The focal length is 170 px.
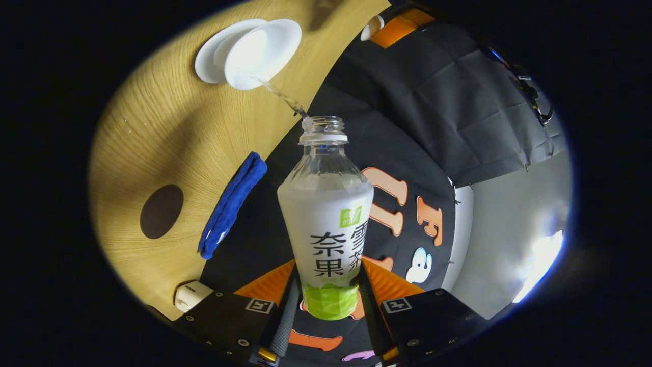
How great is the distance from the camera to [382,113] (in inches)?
26.03

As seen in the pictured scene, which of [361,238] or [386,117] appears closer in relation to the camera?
[361,238]

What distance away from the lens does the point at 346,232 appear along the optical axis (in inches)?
3.36

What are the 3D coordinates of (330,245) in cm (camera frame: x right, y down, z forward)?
(0.2, 3.8, 8.7)

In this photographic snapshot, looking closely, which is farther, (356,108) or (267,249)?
(356,108)

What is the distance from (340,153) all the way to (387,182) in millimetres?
633

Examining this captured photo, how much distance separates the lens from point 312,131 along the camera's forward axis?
88 millimetres

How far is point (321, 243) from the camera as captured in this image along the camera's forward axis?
8.6 cm

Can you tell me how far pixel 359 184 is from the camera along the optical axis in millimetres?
85

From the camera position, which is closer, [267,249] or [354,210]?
[354,210]

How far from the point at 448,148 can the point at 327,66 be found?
80.7 cm

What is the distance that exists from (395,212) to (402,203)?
75 mm

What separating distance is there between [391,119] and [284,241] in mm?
763

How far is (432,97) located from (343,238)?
95.9cm

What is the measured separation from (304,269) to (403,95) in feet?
2.87

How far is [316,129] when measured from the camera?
87 mm

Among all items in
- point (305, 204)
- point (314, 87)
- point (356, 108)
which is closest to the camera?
point (305, 204)

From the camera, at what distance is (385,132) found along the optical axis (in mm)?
669

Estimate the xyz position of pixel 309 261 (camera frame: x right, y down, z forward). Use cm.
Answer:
(-1.2, 5.5, 9.5)

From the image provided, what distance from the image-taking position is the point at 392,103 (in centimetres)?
63.0

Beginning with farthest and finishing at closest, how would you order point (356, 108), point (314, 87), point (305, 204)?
point (356, 108), point (314, 87), point (305, 204)

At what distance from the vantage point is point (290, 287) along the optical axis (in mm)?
88

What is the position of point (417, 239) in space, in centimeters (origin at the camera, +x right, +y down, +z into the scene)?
(47.2, 30.3, 70.6)
